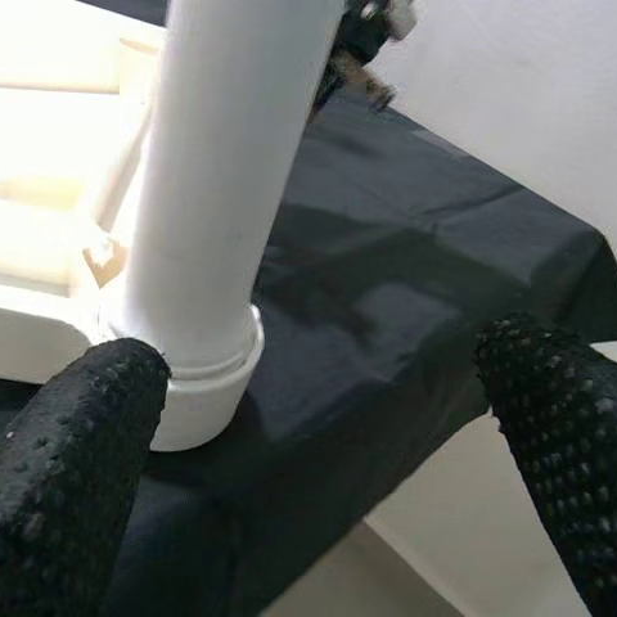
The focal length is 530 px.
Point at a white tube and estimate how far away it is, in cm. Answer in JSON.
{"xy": [242, 63], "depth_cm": 13.1}
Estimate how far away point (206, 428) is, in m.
0.21
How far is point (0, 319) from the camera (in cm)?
18.4
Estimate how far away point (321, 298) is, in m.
0.32
